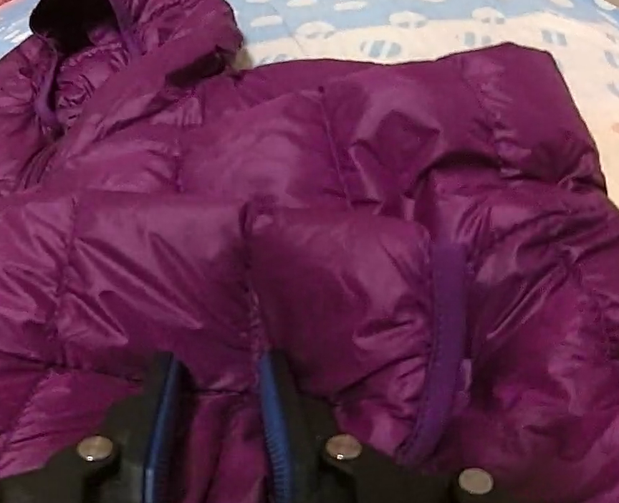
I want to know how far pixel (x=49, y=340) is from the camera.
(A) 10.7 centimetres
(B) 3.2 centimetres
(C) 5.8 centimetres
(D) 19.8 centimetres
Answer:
A
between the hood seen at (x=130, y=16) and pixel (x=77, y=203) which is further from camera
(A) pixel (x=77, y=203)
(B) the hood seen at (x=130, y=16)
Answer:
B
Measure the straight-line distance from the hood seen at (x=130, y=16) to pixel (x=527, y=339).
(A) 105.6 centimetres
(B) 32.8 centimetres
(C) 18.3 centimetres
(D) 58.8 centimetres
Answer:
B
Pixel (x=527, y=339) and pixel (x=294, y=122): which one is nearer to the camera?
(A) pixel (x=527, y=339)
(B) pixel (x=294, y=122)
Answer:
A
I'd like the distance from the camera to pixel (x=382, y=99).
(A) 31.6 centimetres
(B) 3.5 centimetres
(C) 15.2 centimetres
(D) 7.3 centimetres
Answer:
C
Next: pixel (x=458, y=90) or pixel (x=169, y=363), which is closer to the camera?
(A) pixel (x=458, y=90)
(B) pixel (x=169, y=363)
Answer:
B
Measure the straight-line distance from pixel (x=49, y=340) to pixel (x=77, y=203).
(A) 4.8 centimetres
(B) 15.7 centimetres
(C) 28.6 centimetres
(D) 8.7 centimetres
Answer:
A
